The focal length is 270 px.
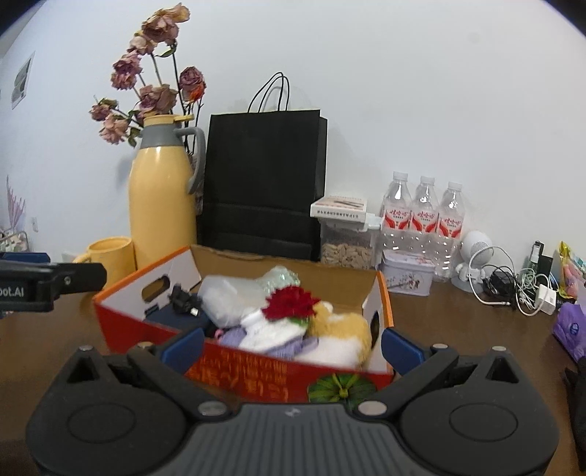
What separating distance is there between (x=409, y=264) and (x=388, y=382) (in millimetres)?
331

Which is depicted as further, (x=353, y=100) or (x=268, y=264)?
(x=353, y=100)

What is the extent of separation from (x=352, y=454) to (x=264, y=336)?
224 mm

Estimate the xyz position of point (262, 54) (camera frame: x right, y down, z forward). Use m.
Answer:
(-0.078, -0.524, 0.531)

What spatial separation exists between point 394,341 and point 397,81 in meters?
0.609

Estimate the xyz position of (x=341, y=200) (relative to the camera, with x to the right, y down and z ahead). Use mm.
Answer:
(97, -129, 541)

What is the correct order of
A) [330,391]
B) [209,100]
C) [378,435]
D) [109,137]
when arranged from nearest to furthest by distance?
[378,435], [330,391], [109,137], [209,100]

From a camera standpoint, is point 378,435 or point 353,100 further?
point 353,100

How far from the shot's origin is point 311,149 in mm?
477

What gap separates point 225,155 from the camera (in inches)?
21.32

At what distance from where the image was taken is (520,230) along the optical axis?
506 millimetres

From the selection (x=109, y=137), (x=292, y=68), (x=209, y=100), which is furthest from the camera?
(x=209, y=100)

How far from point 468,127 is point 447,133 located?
0.060 metres

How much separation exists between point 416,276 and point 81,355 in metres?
0.518

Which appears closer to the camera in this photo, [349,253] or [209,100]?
[349,253]

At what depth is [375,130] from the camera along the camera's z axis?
539 millimetres

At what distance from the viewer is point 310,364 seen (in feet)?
0.675

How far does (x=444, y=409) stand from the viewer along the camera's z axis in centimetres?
5.0

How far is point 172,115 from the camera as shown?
16.49 inches

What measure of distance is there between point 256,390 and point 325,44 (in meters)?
0.699

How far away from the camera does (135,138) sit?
50.7cm

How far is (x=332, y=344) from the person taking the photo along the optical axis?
0.849 ft

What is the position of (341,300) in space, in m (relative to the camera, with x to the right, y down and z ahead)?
(0.076, 0.059, 0.430)
